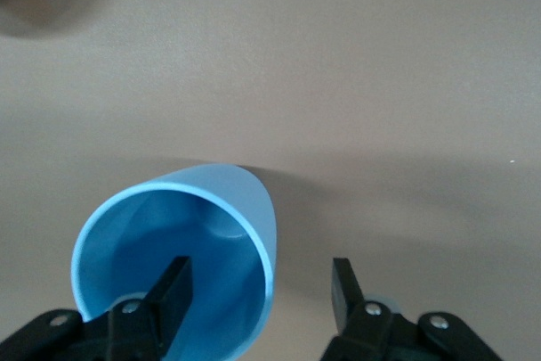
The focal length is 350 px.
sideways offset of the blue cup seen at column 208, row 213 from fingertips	left: 4 cm
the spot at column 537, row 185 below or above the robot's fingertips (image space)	above
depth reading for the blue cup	24 cm
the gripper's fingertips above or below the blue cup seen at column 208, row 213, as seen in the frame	below
